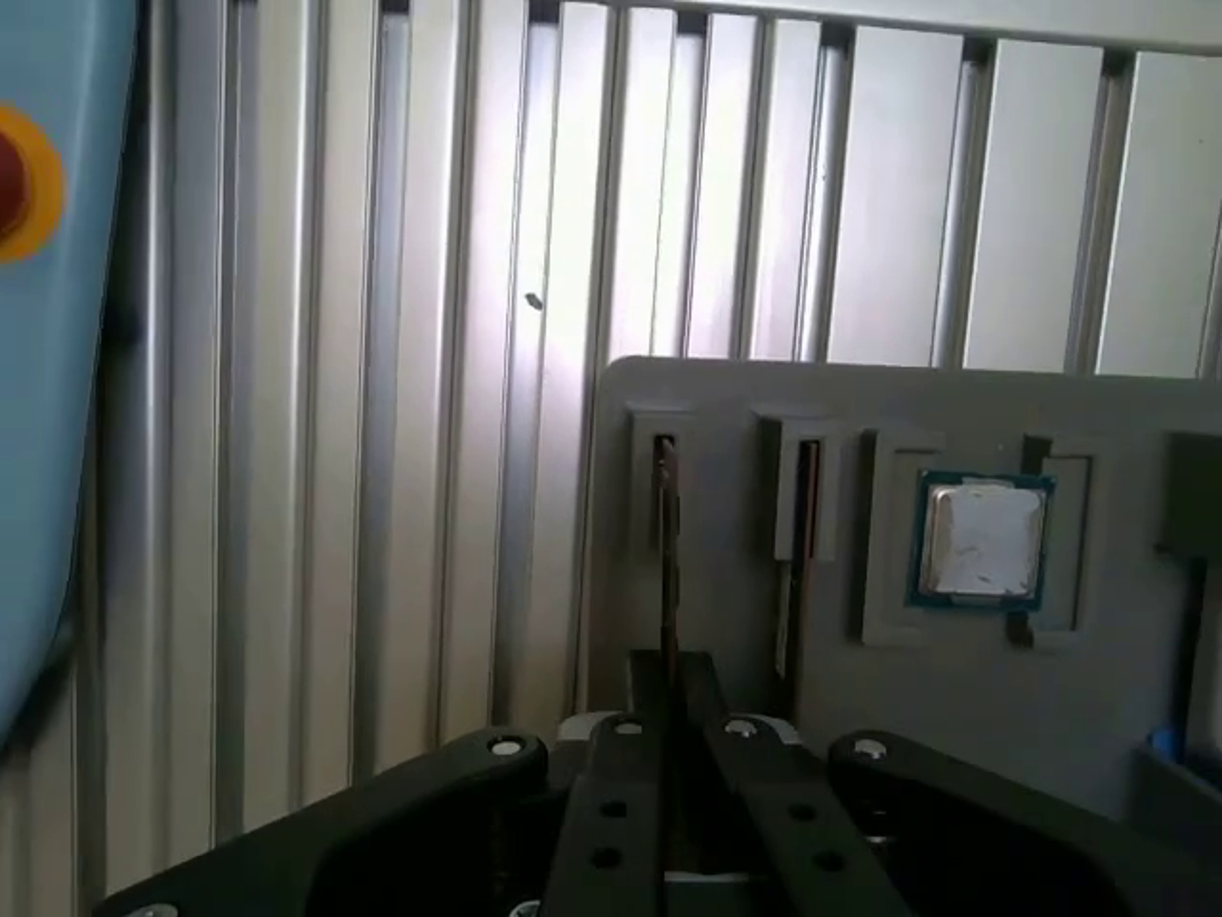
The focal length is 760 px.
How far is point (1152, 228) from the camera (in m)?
0.208
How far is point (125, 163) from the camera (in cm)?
19.7
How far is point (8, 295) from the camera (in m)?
0.168
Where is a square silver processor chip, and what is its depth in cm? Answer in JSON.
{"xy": [982, 553], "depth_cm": 19.7}
